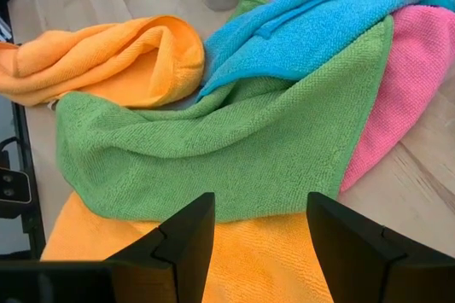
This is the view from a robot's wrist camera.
Q: In the image from the wrist camera, what shift lines the gripper up on the blue cloth near (278, 42)?
A: right: 1.9 cm and up: 6.2 cm
Q: Is the TCP nearer the pink towel near (434, 30) or the green towel near (257, 145)?
A: the green towel
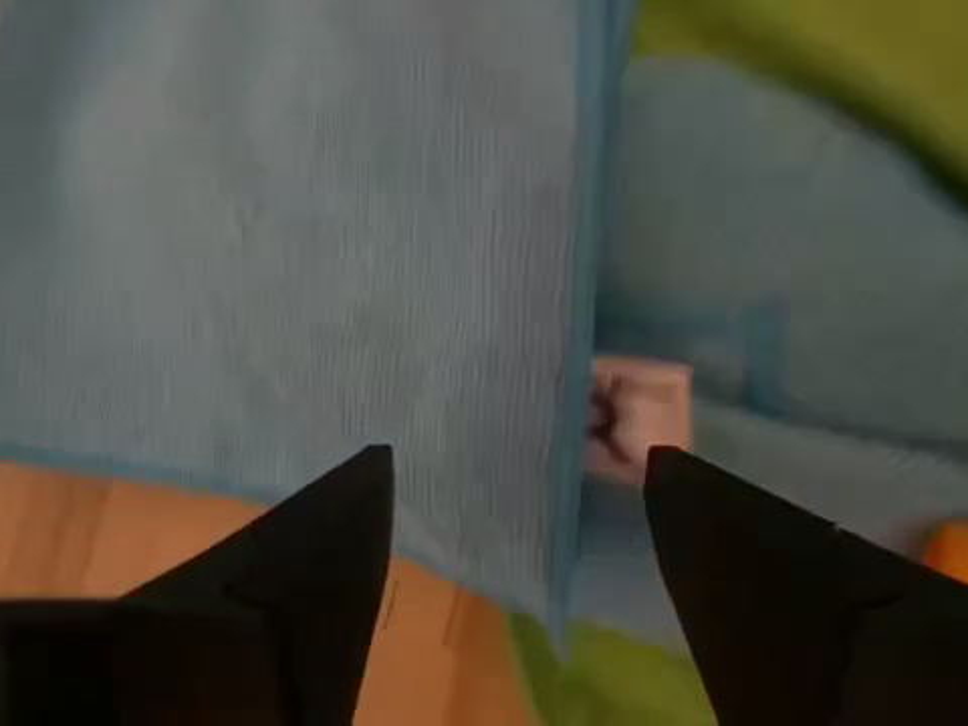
Q: In the image from the wrist camera, what shift lines the gripper up on the blue towel near (904, 370)?
A: right: 6.6 cm and up: 1.6 cm
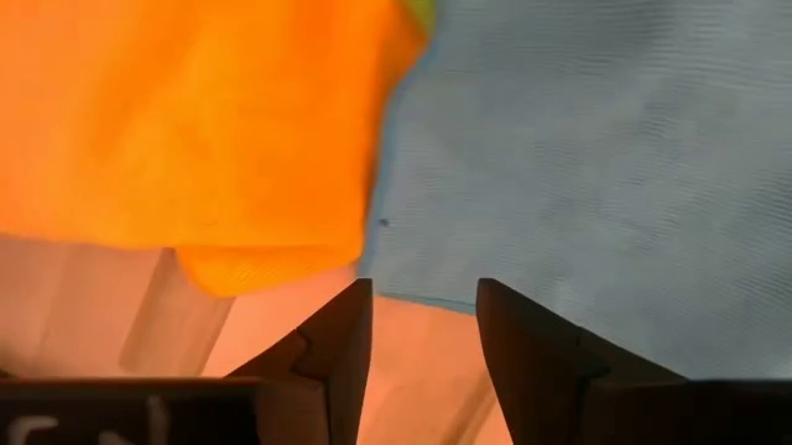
Q: In the image from the wrist camera, what shift lines the gripper up on the blue towel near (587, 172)?
A: right: 7.1 cm and up: 1.8 cm
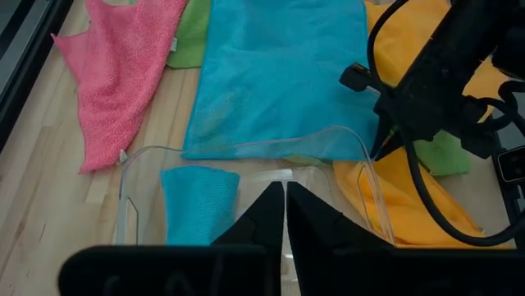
Q: In the image from the wrist camera, what shift lines the gripper up on the green towel near (186, 57)?
A: left: 13.9 cm and up: 5.1 cm
